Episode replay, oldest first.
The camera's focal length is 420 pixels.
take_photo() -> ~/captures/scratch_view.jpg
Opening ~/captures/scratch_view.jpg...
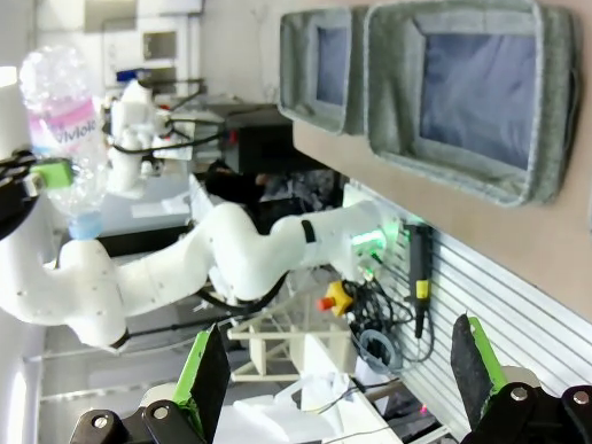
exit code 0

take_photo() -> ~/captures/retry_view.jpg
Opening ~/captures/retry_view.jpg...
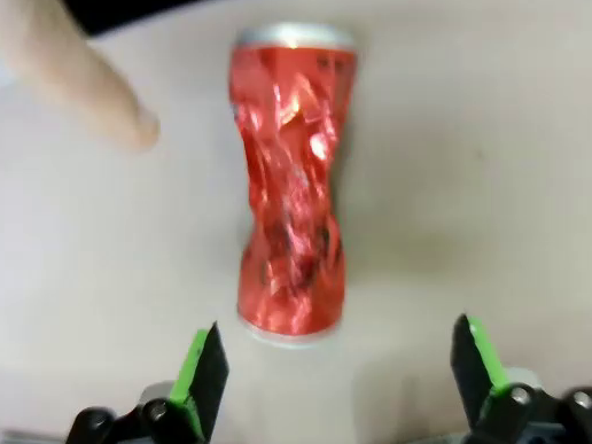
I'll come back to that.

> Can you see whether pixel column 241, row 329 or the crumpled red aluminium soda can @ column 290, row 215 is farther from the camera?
Pixel column 241, row 329
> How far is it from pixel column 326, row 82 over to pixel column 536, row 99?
0.1 meters
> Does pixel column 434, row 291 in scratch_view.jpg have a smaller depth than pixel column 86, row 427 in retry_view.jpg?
No
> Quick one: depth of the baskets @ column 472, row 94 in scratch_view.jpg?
0.5 meters
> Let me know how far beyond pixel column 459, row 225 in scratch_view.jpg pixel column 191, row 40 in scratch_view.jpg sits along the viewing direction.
5.2 meters
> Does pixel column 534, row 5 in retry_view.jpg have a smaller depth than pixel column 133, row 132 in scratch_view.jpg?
Yes
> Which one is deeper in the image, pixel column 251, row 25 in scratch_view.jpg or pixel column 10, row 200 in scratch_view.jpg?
Pixel column 251, row 25 in scratch_view.jpg
